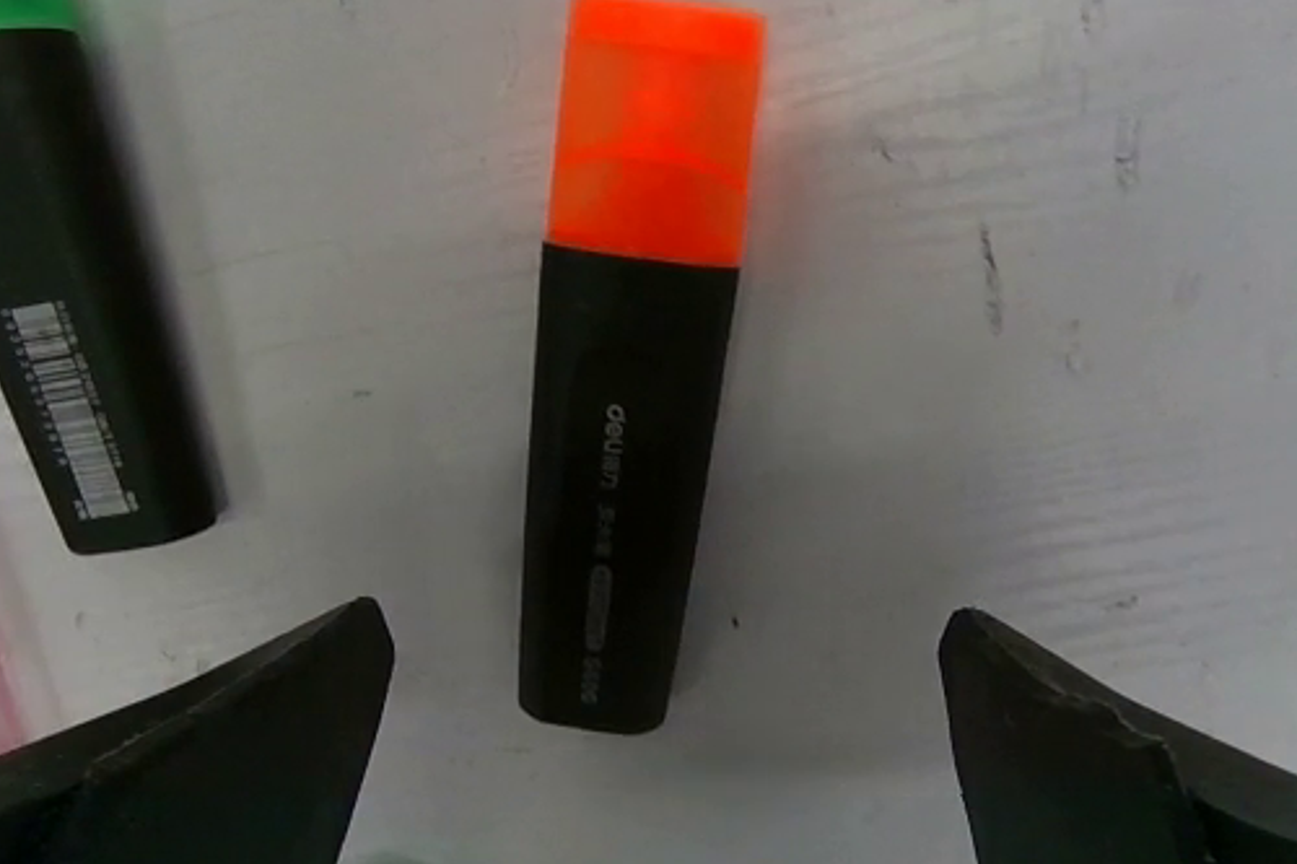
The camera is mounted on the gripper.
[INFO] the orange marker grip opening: 2.6 cm
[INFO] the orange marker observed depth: 12.9 cm
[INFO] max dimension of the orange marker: 10.3 cm
